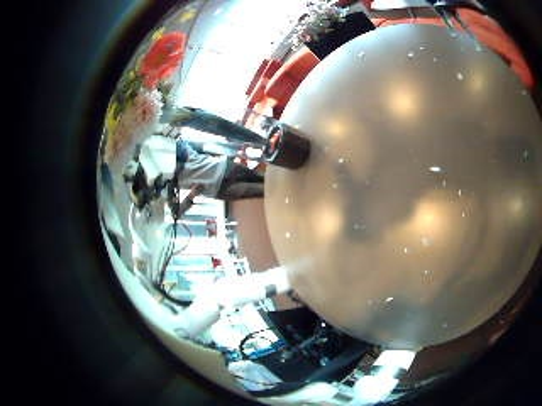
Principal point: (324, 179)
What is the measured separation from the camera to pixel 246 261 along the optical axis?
275.4 cm

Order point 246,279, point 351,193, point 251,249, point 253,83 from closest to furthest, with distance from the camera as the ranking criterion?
point 351,193 < point 246,279 < point 251,249 < point 253,83

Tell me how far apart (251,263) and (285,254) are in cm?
334.2

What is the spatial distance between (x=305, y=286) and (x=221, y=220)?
516.7cm

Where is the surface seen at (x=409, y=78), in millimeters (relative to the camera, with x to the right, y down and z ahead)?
(168, -201, 181)

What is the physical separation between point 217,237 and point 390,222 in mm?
5355

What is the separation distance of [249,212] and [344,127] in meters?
3.247

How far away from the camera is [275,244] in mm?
411

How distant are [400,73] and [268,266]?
2804mm

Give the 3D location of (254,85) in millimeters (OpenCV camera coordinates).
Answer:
(-2422, -3221, 3384)

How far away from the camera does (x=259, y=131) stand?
25.1 cm

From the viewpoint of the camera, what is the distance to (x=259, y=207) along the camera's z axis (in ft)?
7.724

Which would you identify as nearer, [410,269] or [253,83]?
[410,269]

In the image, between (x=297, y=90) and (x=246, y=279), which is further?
(x=297, y=90)

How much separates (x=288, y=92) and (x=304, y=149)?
4.740 feet

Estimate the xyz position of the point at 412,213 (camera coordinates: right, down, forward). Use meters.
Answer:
(0.133, 0.054, 0.167)

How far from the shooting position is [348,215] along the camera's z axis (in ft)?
0.792

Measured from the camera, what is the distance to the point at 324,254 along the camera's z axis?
0.867 feet

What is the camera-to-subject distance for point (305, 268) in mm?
297

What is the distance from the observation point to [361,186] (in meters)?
0.232

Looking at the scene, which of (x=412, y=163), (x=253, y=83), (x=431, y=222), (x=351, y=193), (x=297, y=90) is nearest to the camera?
(x=431, y=222)

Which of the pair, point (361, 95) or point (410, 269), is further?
point (361, 95)

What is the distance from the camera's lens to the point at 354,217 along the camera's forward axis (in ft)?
0.760
